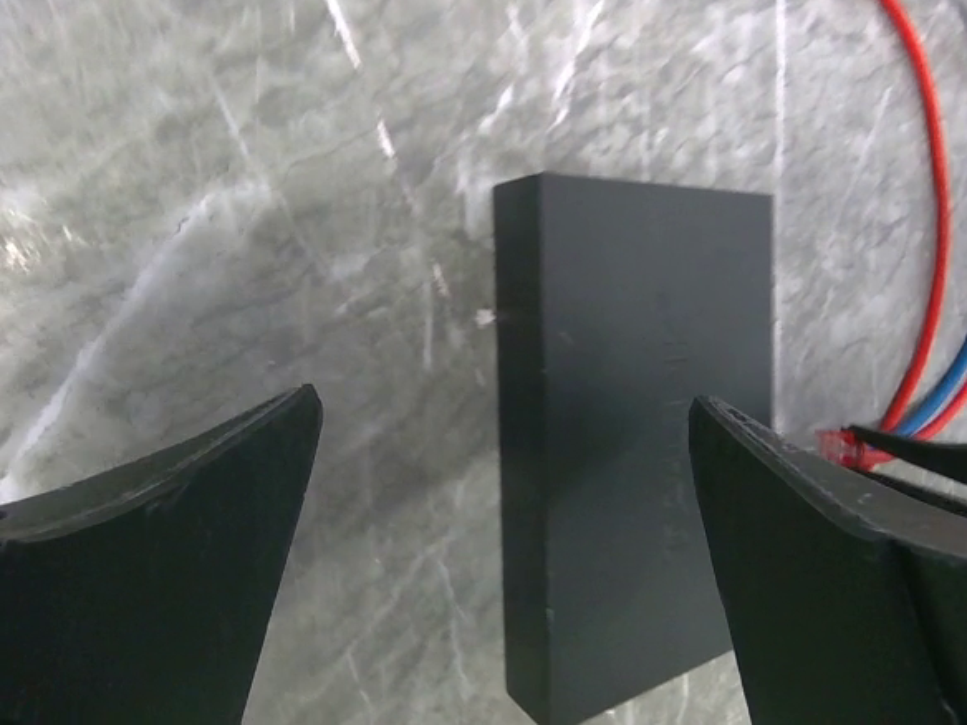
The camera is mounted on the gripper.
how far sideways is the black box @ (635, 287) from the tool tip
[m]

Roughly 0.037 meters right.

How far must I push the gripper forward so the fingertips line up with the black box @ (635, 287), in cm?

Around 5.2 centimeters to go.

